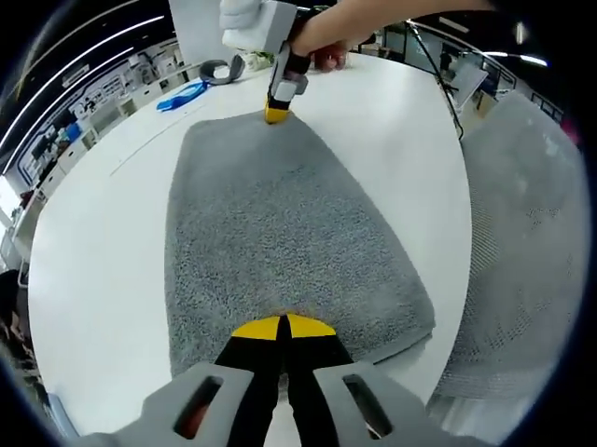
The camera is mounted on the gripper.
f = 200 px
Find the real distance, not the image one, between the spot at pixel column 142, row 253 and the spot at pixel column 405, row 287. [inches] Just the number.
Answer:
9.5
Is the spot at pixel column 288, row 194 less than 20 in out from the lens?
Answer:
yep
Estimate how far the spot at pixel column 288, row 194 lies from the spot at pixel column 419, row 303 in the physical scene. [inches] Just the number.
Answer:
5.4
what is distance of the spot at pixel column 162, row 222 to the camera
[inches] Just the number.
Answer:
7.3
